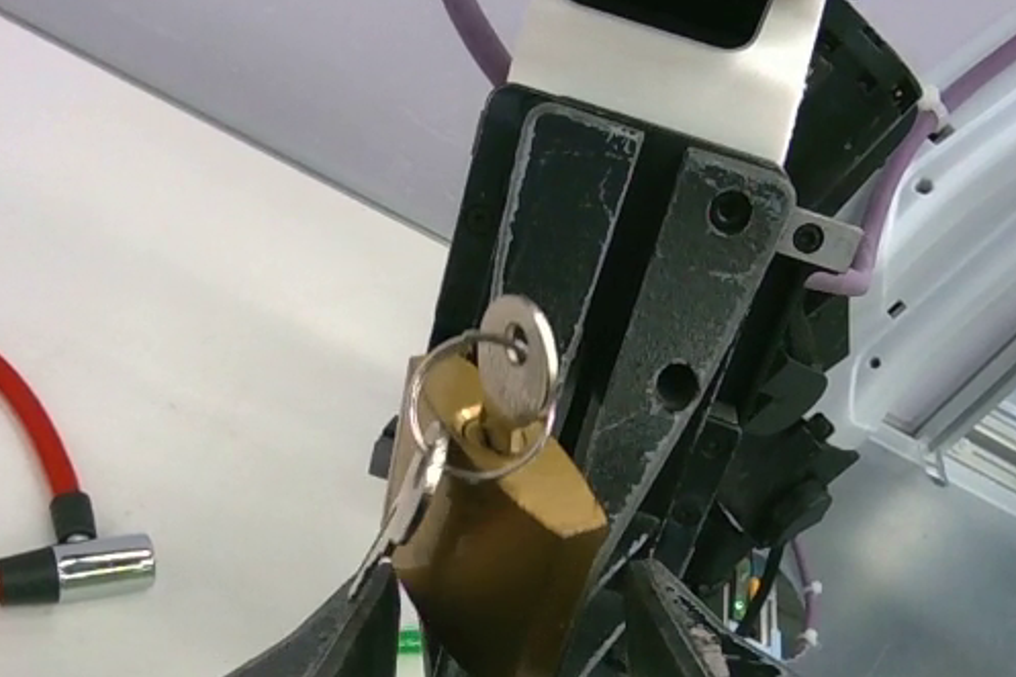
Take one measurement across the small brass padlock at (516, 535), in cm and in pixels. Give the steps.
True span: about 2.5 cm
Opposite edges: (424, 519), (597, 549)
Span in pixels = sqrt((597 - 424)^2 + (549 - 519)^2) = 176 px
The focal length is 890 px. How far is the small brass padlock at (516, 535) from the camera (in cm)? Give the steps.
Distance from the camera = focal length * true span / span in pixels = 890 * 2.5 / 176 = 12.6 cm
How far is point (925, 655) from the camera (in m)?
0.608
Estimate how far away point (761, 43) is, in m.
0.160
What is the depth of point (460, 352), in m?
0.120
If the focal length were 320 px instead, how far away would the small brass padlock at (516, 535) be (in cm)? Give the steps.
Distance from the camera = focal length * true span / span in pixels = 320 * 2.5 / 176 = 4.5 cm
